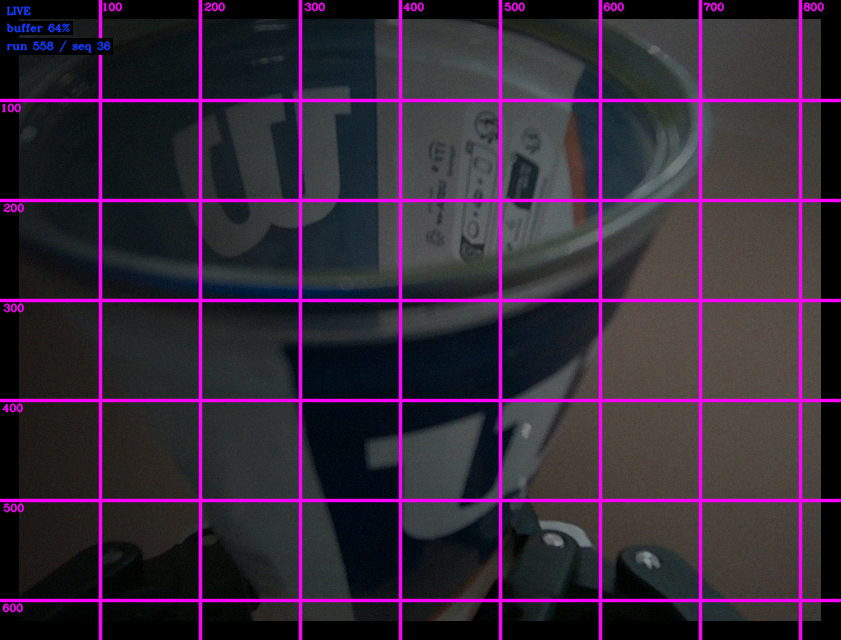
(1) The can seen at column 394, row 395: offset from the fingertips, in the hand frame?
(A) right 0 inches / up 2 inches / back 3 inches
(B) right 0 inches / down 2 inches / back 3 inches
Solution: A
